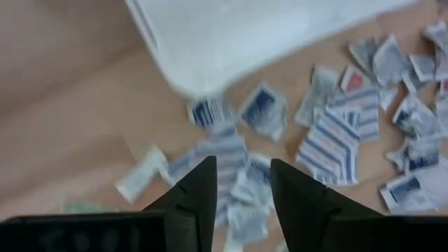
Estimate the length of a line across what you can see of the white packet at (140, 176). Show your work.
Real size ≈ 5.7 cm
Edges: (122, 194), (163, 155)
Size in the image = √((163 − 122)² + (194 − 155)²) = 57 px
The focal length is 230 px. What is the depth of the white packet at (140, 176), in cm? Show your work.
Distance from the camera = focal length × real size / size in the image = 230 × 5.7 / 57 = 23.0 cm
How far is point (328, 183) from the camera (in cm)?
25.0
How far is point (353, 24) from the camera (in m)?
0.229
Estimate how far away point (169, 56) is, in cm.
13.1
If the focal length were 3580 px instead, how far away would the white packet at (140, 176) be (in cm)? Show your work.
Distance from the camera = focal length × real size / size in the image = 3580 × 5.7 / 57 = 358.0 cm
